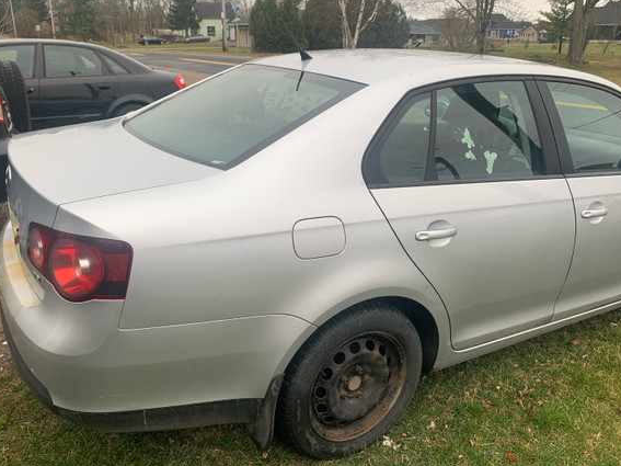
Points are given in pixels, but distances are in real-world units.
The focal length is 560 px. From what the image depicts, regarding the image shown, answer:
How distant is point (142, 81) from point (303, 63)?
16.7 ft

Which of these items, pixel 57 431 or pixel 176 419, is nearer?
pixel 176 419

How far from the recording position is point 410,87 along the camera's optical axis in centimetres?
233

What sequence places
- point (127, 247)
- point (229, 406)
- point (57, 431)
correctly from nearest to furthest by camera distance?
point (127, 247) → point (229, 406) → point (57, 431)

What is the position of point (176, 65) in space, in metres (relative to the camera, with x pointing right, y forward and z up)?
(-6.01, 25.35, 7.53)

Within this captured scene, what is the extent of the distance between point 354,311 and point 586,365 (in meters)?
1.71

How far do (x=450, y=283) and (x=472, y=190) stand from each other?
41 centimetres

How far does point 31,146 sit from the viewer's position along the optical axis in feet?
8.18

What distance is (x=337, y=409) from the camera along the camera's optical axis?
89.9 inches

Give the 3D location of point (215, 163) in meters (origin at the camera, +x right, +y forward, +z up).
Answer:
(-0.35, 2.09, 0.26)

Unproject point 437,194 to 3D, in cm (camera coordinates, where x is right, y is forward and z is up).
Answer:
(51, 230, 16)

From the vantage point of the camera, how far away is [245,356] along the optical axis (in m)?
1.93

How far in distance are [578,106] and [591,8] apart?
1173 inches

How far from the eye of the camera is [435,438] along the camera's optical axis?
251cm

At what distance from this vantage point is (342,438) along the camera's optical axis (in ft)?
7.68

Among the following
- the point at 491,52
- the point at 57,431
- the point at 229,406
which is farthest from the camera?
the point at 491,52

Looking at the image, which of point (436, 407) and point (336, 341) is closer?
point (336, 341)

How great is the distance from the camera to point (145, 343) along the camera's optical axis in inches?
69.9

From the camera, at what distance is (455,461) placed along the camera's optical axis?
2.38 m

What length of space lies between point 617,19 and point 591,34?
10017mm

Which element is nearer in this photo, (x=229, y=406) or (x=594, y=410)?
(x=229, y=406)

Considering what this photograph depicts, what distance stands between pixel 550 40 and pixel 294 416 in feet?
185

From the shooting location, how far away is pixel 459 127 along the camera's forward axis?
98.9 inches
